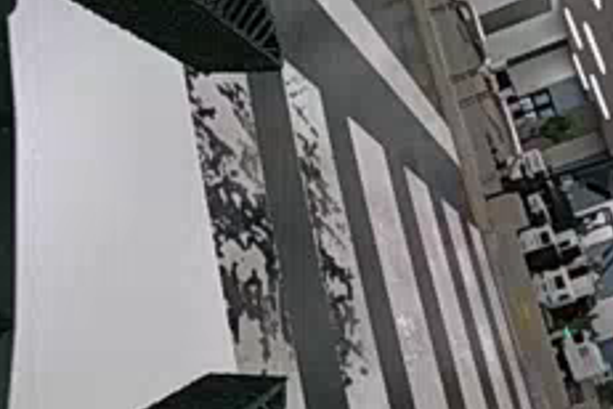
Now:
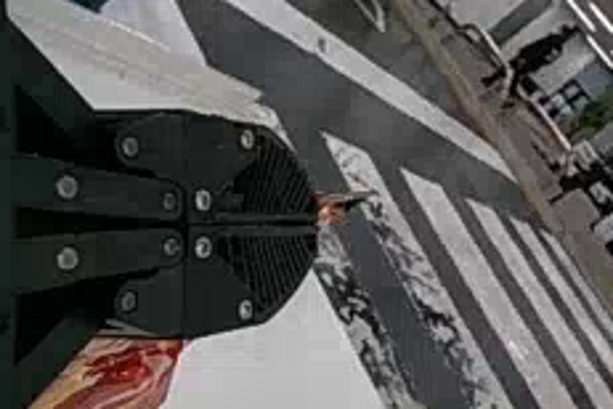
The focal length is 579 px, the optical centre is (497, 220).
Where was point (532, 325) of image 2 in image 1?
[428, 307]
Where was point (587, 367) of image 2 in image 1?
[468, 362]
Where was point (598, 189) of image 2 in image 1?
[535, 200]
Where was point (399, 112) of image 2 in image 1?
[366, 63]
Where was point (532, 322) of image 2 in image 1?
[428, 304]
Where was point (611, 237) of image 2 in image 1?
[533, 249]
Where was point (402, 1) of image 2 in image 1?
out of view
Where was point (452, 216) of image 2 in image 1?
[384, 180]
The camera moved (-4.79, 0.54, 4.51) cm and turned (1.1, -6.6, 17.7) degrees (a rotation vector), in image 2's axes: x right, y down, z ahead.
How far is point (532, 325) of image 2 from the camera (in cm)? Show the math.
In image 1: (428, 307)
Lens distortion: small
Corrected for the turn = (428, 307) rotated by (-1.1, 6.6, -17.7) degrees = (525, 324)
Parallax in x = 525 - 532 = -7 px, too small to triangulate
Estimated depth ≈ 376.9 cm
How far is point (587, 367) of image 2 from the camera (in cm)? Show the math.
In image 1: (468, 362)
Lens distortion: small
Corrected for the turn = (468, 362) rotated by (-1.1, 6.6, -17.7) degrees = (581, 366)
Parallax in x = 581 - 587 = -6 px, too small to triangulate
Estimated depth ≈ 428.5 cm
